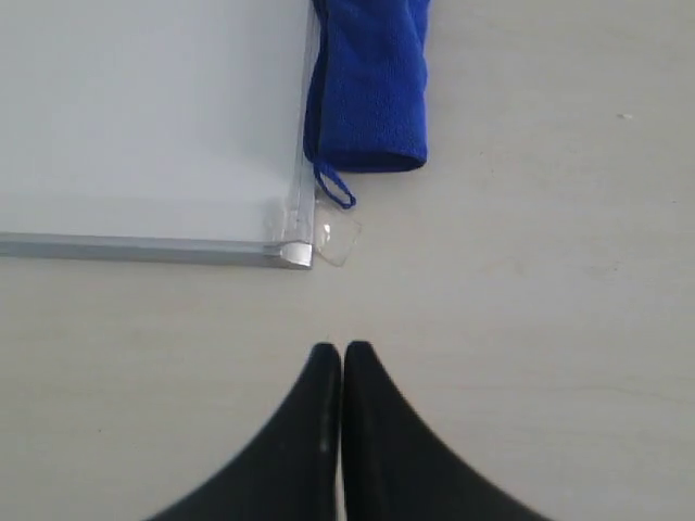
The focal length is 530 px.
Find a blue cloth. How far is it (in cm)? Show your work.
Position in the image: (365, 125)
Opposite edges: (308, 103), (424, 104)
Apparent size = sqrt((424 - 308)^2 + (104 - 103)^2) = 116 px
True size ≈ 7.5 cm
Depth = focal length * true size / apparent size = 530 * 7.5 / 116 = 34.3 cm
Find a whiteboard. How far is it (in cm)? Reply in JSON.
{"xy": [150, 113], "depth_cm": 37.8}
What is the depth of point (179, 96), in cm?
37.9
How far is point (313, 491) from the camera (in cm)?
6.5
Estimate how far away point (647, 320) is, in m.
0.31
